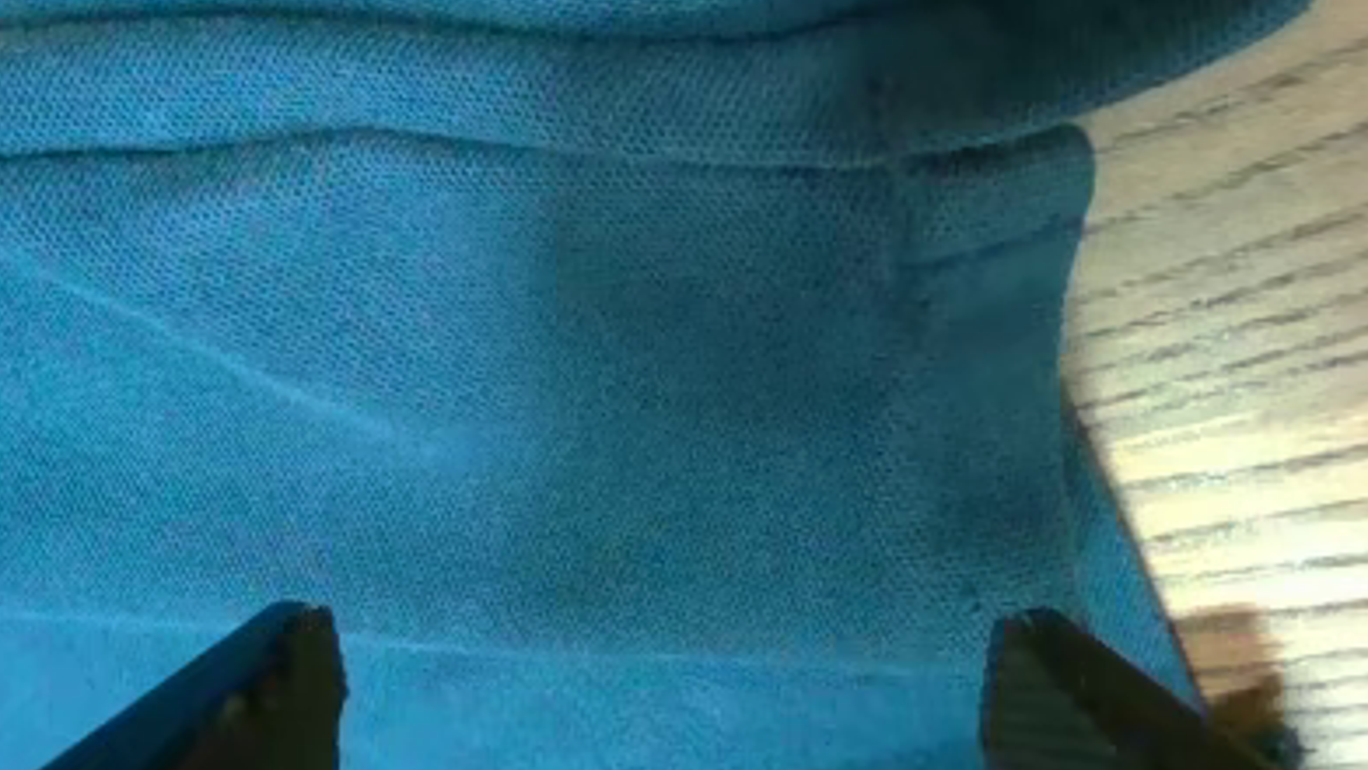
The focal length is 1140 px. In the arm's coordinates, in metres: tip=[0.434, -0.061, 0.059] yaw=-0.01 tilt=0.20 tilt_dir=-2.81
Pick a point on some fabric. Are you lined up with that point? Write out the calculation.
Fabric: pixel (432, 260)
Spot straight below the gripper: (744, 312)
Error right in the picture ≈ -0.041 m
Error up in the picture ≈ 0.004 m
Picture right, in the arm's axes = (cos(yaw), sin(yaw)) = (cos(-0.01), sin(-0.01)) = (1.000, -0.010)
Picture up, in the arm's axes = (-sin(yaw), cos(yaw)) = (0.010, 1.000)
Move = error right * picture right + error up * picture up = -0.041 * (1.000, -0.010) + 0.004 * (0.010, 1.000) = (-0.041, 0.004) m
Goal = tip + move = (0.434, -0.061) + (-0.041, 0.004) = (0.393, -0.057) m
Distance to move = sqrt((-0.041)^2 + 0.004^2) = 0.041 m
Lined up (within 0.02 m)? 0.041 >= 0.02, so no
